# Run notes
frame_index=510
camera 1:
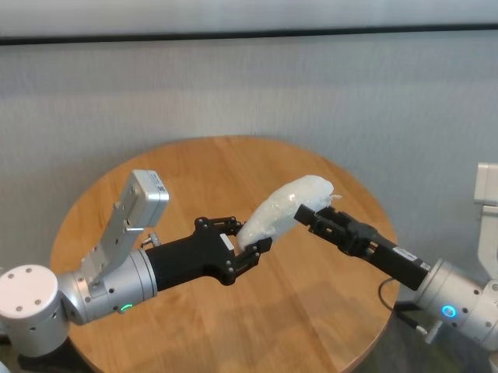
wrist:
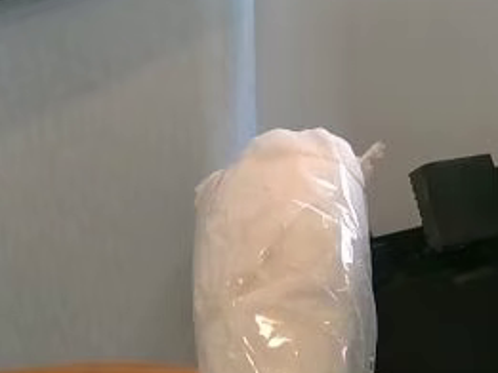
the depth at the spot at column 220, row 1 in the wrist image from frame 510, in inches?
45.4 inches
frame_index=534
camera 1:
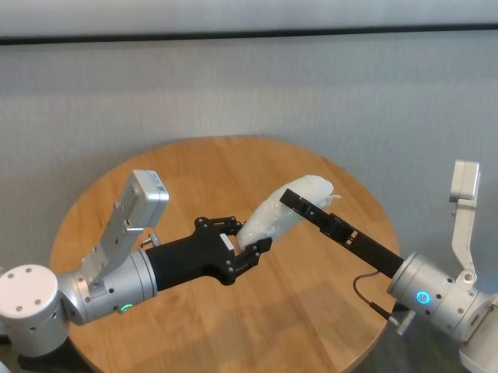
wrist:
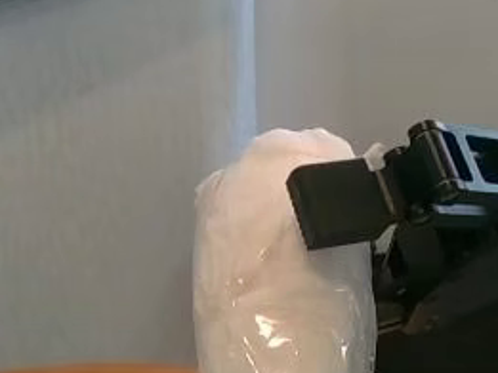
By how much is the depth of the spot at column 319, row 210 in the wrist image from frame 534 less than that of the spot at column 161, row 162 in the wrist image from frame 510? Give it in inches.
34.0 inches
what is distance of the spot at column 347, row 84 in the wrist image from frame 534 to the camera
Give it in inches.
48.8 inches
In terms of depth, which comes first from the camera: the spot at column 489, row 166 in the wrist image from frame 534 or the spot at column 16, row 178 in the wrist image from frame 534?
the spot at column 489, row 166 in the wrist image from frame 534
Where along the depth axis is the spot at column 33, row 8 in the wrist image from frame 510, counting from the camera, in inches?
30.4 inches
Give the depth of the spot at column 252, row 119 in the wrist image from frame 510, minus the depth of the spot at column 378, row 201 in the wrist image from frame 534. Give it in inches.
44.4 inches
